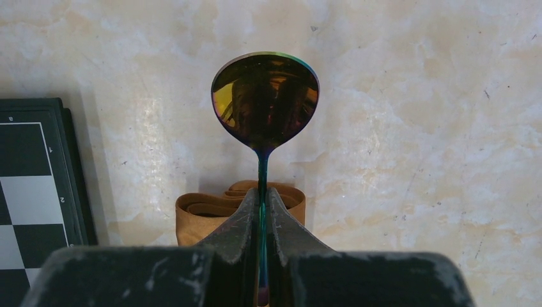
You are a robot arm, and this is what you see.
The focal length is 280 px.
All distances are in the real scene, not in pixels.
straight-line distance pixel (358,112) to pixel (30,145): 220 millimeters.
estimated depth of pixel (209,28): 180 millimeters.
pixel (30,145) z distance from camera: 178 millimeters.
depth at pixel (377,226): 216 millimeters.
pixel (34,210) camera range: 189 millimeters.
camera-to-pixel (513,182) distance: 206 millimeters.
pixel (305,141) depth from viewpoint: 199 millimeters.
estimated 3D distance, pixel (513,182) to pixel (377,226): 107 millimeters.
